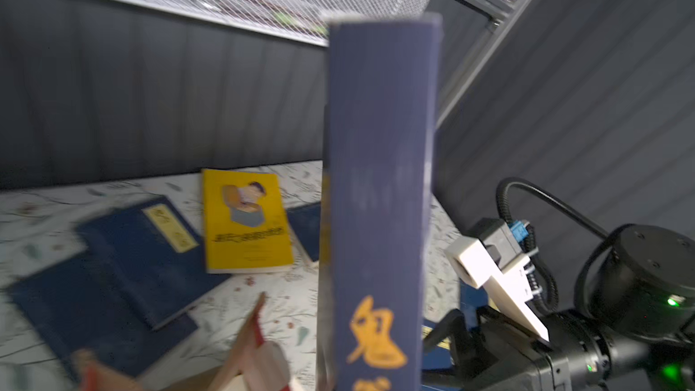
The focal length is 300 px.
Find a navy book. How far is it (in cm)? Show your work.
Location: (144, 241)
Edge pixels: (119, 210), (191, 304)
Span in the image = sqrt((191 - 119)**2 + (304 - 210)**2) = 118 px
Physical span ~ 18.2 cm
Depth = focal length * physical span / span in the image = 300 * 18.2 / 118 = 46.3 cm
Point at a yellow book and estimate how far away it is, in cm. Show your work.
Location: (249, 244)
Edge pixels: (204, 221), (286, 218)
Span in the image = sqrt((286 - 204)**2 + (221 - 218)**2) = 82 px
Physical span ~ 14.6 cm
Depth = focal length * physical span / span in the image = 300 * 14.6 / 82 = 53.4 cm
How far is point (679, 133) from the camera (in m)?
0.551
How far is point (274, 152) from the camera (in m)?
0.694
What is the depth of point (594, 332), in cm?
23.1
